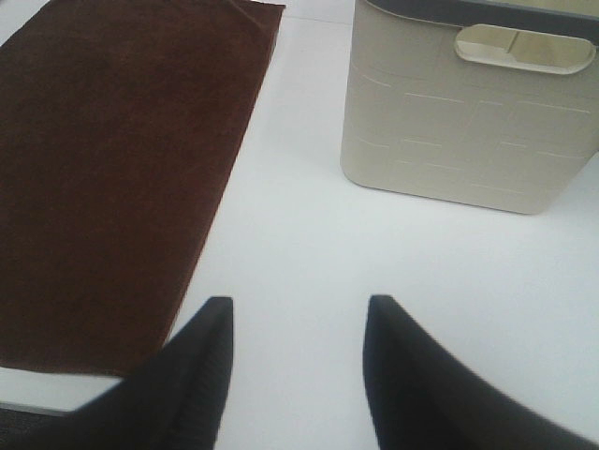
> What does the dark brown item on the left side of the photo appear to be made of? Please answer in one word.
Fabric
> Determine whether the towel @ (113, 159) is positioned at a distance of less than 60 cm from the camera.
yes
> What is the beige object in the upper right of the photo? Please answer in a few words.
A plastic storage bin
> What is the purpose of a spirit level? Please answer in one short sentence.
A spirit level shows whether a surface is horizontal or vertical.
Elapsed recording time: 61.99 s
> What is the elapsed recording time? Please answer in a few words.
61.99 seconds
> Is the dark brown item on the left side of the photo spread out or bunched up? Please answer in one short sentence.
It is spread out flat.
